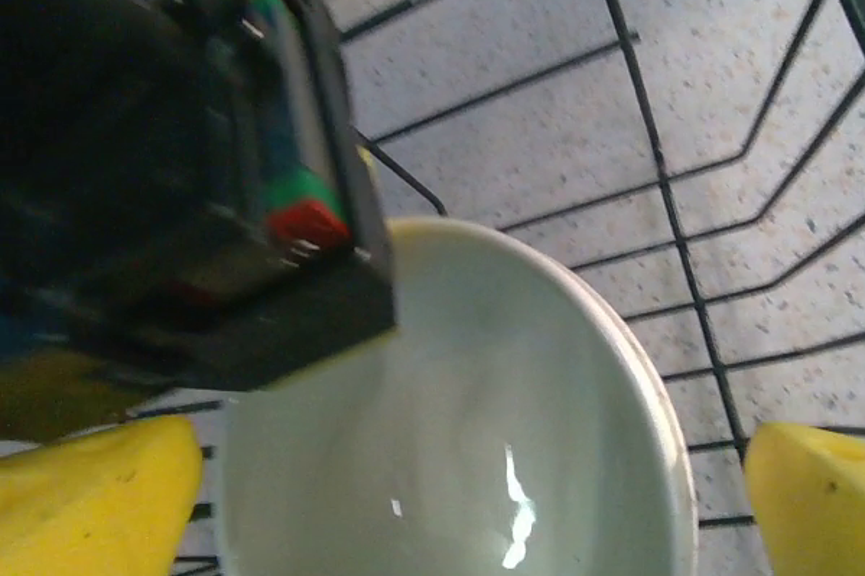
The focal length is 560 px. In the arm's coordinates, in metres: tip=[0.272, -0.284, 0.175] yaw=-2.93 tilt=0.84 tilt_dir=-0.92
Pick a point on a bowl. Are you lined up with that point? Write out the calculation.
Bowl: at (493, 448)
Spot straight below the gripper: (544, 439)
Error right in the image ≈ -0.016 m
Error up in the image ≈ -0.003 m
Image right, in the arm's axes = (cos(yaw), sin(yaw)) = (cos(-2.93), sin(-2.93)) = (-0.978, -0.210)
Image up, in the arm's axes = (-sin(yaw), cos(yaw)) = (0.210, -0.978)
Move = error right × image right + error up × image up = -0.016 × (-0.978, -0.210) + (-0.003) × (0.210, -0.978) = (0.015, 0.006) m
Goal = tip + move = (0.272, -0.284) + (0.015, 0.006) = (0.287, -0.278) m
Distance to move = √(0.015² + 0.006²) = 0.016 m
Lined up (within 0.02 m)? 0.016 < 0.02, so yes
